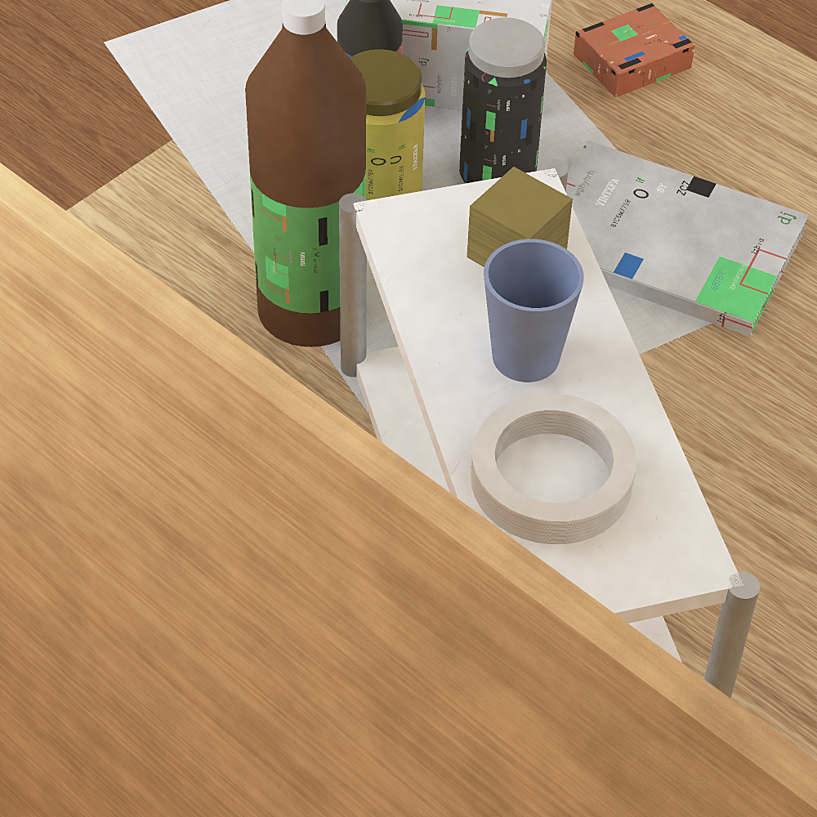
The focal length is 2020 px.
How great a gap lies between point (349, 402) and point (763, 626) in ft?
1.200

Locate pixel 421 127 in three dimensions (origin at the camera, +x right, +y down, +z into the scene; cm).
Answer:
(1.0, -22.8, 163.7)

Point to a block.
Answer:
(516, 215)

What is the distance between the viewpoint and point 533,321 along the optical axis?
4.273 ft

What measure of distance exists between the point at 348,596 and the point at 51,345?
0.800ft

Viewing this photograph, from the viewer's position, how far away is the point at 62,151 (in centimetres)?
278.8

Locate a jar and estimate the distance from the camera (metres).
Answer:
[502,99], 1.643 metres

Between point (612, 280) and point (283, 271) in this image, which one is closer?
point (283, 271)

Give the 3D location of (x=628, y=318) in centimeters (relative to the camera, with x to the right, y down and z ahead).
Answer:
(17.9, -7.4, 164.7)

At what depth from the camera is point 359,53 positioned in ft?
5.346

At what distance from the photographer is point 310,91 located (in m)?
1.433

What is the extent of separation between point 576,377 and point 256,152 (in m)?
0.306

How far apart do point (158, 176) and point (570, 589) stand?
876mm

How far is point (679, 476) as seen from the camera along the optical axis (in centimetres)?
131.2

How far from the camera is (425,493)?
100.5 cm

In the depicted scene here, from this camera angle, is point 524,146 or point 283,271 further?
point 524,146

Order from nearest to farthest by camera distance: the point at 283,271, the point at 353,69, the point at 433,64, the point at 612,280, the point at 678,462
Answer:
the point at 678,462
the point at 353,69
the point at 283,271
the point at 612,280
the point at 433,64

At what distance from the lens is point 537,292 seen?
1.361 m

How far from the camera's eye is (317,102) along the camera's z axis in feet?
4.713
